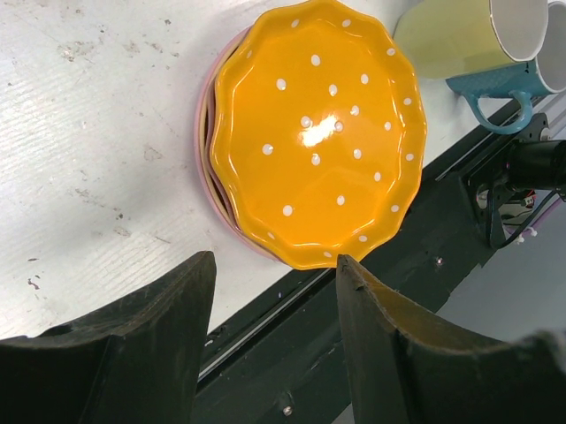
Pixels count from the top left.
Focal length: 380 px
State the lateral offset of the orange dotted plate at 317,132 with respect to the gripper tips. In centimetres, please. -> right by 2.5
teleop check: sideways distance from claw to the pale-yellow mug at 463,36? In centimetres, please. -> right by 14.5
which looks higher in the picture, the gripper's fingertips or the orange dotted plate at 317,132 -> the orange dotted plate at 317,132
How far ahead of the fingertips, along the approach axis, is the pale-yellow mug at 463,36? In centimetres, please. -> 22.7
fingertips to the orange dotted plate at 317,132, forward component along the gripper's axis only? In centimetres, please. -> 15.2
